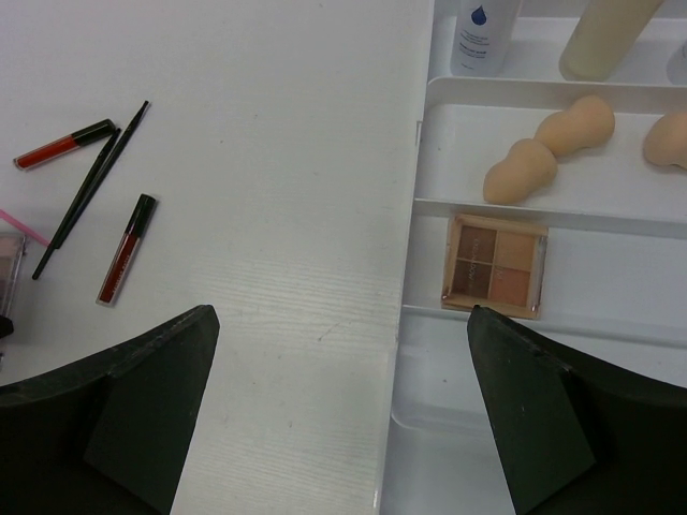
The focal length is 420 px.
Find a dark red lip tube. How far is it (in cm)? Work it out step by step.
Pixel: (144, 209)
Edge pixels: (103, 304), (150, 196)
Size in the image = √((150 - 103)² + (304 - 196)²) = 118 px
Physical size ≈ 10.2 cm
Distance = focal length × physical size / size in the image = 420 × 10.2 / 118 = 36.3 cm
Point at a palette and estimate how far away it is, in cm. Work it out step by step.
Pixel: (495, 256)
Edge pixels: (445, 260), (542, 272)
Size in the image = √((542 - 445)² + (272 - 260)²) = 98 px
Physical size ≈ 6.8 cm
Distance = focal length × physical size / size in the image = 420 × 6.8 / 98 = 29.1 cm
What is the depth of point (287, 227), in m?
0.359
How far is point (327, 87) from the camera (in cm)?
38.5
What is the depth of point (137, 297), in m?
0.364
